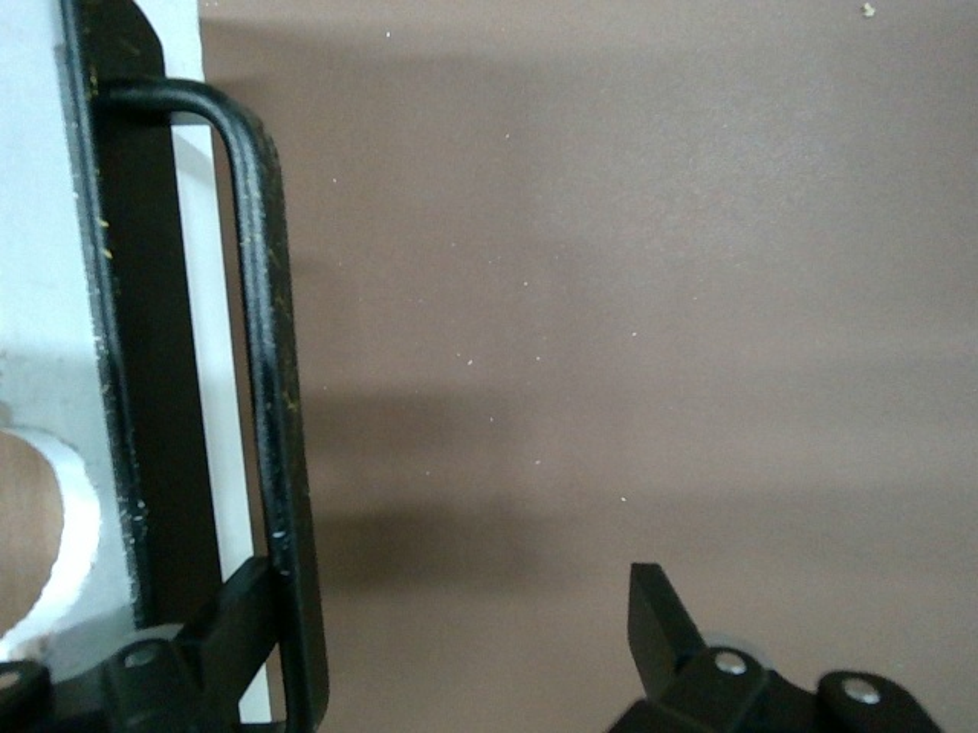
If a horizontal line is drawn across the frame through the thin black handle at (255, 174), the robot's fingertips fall below it.
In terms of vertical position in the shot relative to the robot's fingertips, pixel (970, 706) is further down.
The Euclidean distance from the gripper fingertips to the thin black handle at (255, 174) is 118 mm.
